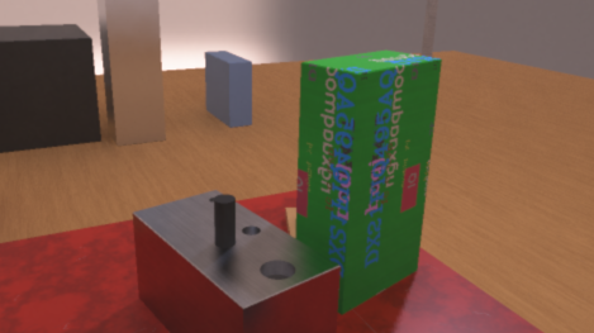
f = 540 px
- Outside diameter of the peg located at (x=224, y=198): 1.2 centimetres
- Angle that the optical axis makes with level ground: 21 deg
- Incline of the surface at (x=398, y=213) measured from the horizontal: 90 deg
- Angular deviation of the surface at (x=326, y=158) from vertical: 0 deg
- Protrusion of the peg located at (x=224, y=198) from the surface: 2.8 centimetres
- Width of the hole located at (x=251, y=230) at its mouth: 1.2 centimetres
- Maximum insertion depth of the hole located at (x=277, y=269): 0.9 centimetres
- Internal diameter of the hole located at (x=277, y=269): 1.9 centimetres
